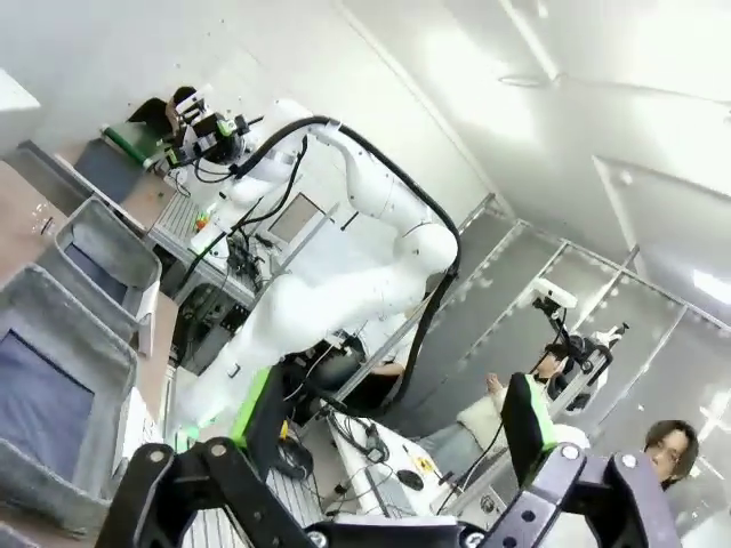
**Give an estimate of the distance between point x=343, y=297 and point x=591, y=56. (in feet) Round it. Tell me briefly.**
Between point x=343, y=297 and point x=591, y=56, the distance is 6 ft.

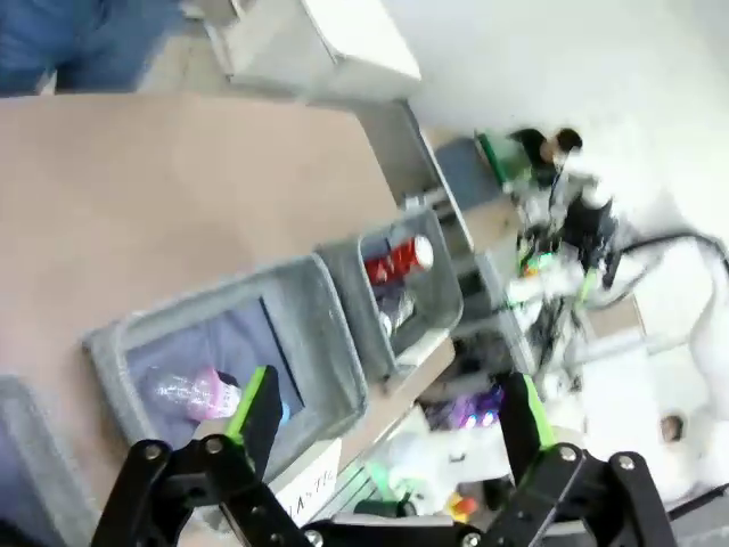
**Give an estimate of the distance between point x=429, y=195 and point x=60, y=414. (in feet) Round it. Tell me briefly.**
Between point x=429, y=195 and point x=60, y=414, the distance is 6 ft.

